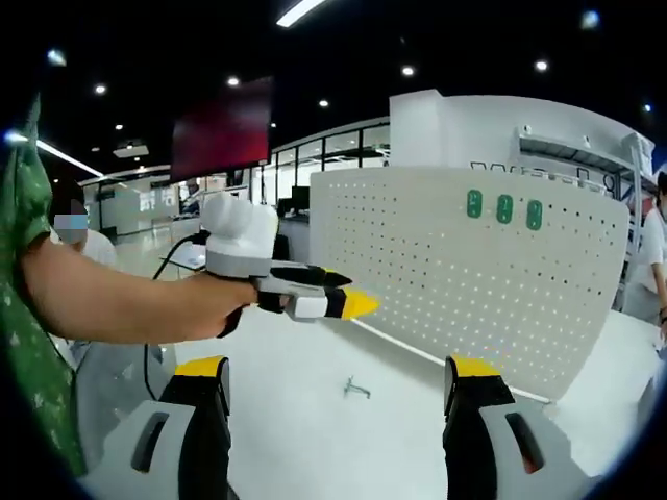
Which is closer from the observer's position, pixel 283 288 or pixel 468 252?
pixel 283 288

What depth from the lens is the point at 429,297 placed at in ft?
1.255

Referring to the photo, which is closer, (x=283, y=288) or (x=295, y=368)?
(x=283, y=288)

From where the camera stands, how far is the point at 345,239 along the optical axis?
1.696ft

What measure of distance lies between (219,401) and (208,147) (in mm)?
908

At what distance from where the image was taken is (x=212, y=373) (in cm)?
7.9

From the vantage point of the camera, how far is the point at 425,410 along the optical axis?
272mm

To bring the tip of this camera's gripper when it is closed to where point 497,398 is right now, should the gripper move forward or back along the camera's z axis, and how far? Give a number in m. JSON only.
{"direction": "back", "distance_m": 0.078}

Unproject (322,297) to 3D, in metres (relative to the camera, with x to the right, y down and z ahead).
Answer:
(-0.013, 0.037, 0.205)

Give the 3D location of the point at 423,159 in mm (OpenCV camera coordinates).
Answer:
(1080, -1217, 2401)

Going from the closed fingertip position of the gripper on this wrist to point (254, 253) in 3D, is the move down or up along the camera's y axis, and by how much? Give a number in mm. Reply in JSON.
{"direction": "up", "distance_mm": 59}

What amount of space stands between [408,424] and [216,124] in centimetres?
104.4

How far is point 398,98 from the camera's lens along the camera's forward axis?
2.350m

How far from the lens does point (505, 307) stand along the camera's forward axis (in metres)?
0.274

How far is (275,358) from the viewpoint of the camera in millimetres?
401

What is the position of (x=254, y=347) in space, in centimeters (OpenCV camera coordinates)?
(-17.9, 19.6, 42.9)

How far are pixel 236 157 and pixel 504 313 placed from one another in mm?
861

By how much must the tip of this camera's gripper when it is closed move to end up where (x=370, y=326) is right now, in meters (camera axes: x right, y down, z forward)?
(0.070, 0.111, 0.382)

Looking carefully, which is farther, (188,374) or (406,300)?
(406,300)

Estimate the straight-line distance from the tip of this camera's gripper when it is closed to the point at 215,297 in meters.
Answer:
0.129

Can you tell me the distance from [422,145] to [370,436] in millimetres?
2878

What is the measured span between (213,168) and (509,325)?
38.68 inches

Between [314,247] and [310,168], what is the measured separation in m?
4.698

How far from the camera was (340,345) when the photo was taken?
0.454 m

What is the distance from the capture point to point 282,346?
1.454ft

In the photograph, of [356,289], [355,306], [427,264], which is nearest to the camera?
[355,306]

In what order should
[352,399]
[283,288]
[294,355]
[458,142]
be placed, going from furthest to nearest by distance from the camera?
[458,142] > [294,355] > [352,399] > [283,288]
